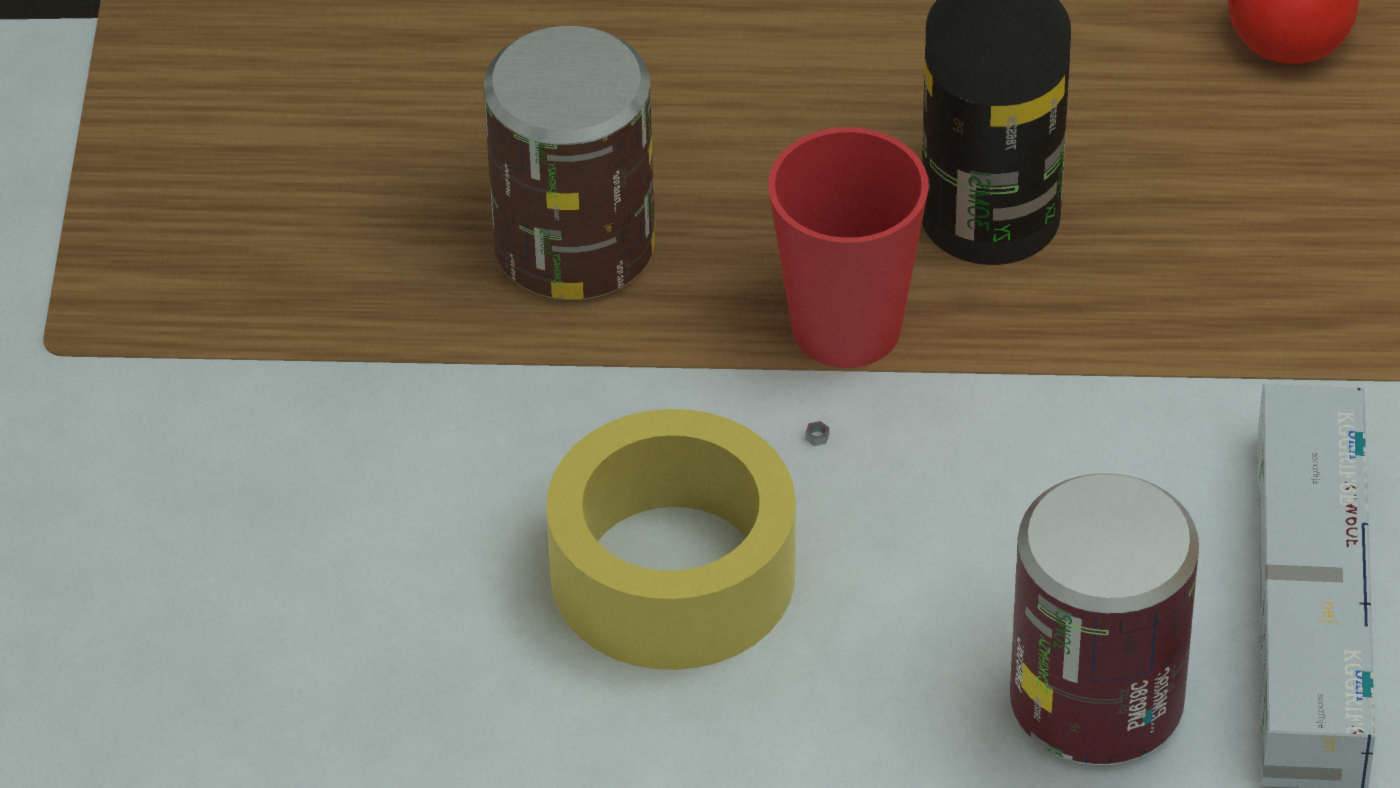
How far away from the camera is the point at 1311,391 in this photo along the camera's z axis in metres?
2.178

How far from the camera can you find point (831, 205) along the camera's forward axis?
2.236m

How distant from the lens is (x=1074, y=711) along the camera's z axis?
6.767 feet

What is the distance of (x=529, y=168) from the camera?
2.206m

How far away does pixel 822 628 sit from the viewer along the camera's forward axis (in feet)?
7.029

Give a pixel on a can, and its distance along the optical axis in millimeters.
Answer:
[1102, 618], 2013 millimeters

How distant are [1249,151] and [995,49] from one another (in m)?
0.193

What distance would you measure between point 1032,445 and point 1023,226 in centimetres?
11.4

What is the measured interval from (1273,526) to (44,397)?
554 mm

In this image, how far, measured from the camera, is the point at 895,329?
2.236 metres

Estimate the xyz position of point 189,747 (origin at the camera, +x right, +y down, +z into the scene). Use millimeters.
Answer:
(-216, 150, 2105)

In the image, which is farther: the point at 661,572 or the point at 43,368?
the point at 43,368

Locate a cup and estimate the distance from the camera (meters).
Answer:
[847,240], 2.165 meters

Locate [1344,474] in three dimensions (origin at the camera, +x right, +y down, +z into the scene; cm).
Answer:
(27.8, 3.5, 214.6)

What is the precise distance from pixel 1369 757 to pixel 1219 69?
430 millimetres

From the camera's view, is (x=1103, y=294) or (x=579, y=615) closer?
(x=579, y=615)

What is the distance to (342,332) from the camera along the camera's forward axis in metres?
2.260

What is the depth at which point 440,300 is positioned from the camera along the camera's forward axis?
89.45 inches
